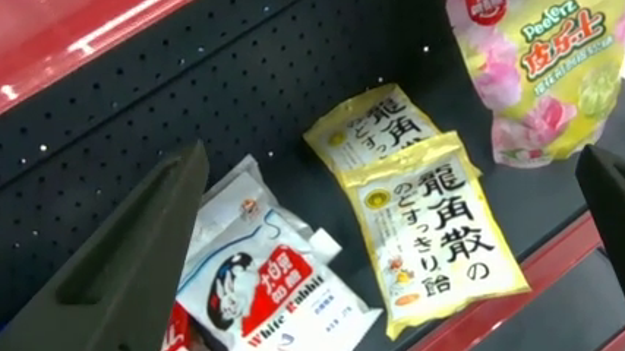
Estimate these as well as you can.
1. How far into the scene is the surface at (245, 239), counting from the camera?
It's about 49.4 cm away.
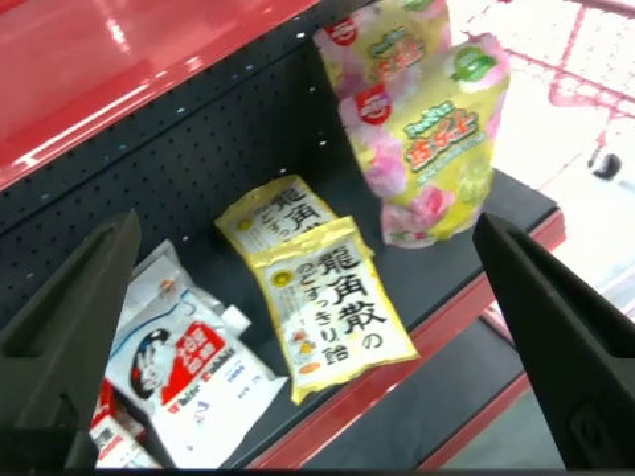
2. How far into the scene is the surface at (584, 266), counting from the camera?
It's about 106.9 cm away.
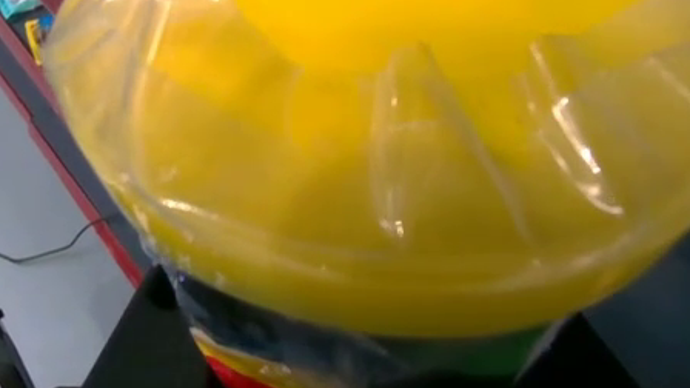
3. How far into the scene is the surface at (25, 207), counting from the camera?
It's about 125.8 cm away.
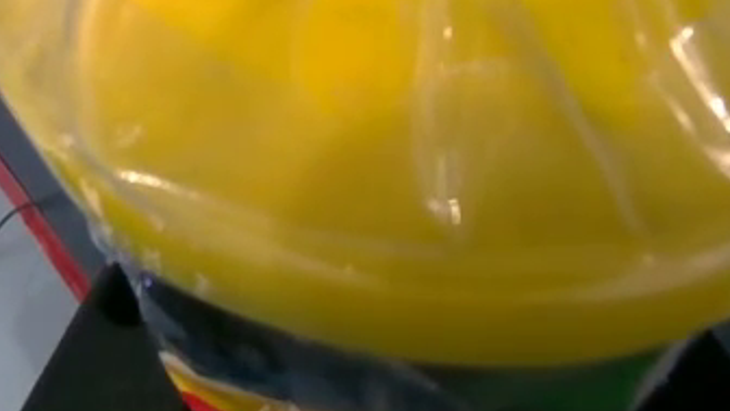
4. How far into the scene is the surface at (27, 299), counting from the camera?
It's about 120.1 cm away.
